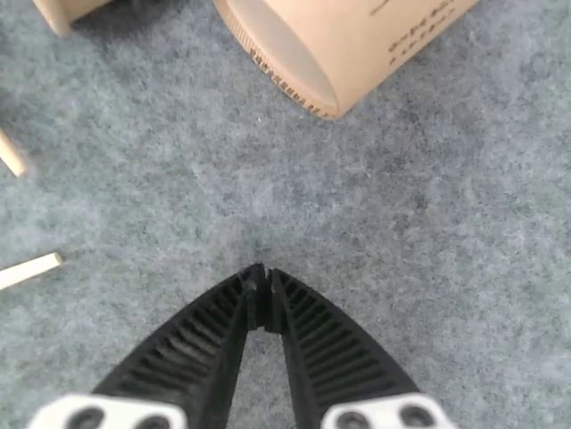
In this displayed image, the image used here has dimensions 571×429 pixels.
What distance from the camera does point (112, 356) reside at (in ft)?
0.415

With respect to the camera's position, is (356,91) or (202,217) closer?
(356,91)

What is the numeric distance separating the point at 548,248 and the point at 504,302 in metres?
0.028

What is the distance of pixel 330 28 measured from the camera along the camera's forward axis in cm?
9.3

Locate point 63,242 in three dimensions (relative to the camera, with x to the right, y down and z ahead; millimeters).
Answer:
(-72, 9, 126)

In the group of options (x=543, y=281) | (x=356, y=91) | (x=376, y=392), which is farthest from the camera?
(x=543, y=281)

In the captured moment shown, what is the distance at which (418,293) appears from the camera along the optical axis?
0.471 ft

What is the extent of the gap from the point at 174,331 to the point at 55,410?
0.030m

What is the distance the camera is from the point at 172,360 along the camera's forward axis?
88mm

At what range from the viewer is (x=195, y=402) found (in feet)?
0.252

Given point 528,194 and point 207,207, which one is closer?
point 207,207

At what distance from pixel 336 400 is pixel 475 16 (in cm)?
14.9

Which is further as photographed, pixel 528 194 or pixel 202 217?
pixel 528 194

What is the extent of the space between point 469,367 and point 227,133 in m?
0.119

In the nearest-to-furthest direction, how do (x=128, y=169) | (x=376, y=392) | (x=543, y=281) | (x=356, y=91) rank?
(x=376, y=392) → (x=356, y=91) → (x=128, y=169) → (x=543, y=281)

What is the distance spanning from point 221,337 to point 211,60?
93mm

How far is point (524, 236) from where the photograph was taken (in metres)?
0.152

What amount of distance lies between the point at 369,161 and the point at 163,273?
8.0 cm

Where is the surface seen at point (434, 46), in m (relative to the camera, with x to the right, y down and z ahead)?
(0.052, -0.063, 0.151)

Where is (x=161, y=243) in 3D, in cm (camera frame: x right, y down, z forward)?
(-4.3, 0.9, 13.0)

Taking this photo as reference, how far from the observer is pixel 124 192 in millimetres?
130

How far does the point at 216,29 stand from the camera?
0.459ft

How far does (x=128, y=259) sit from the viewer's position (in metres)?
0.128
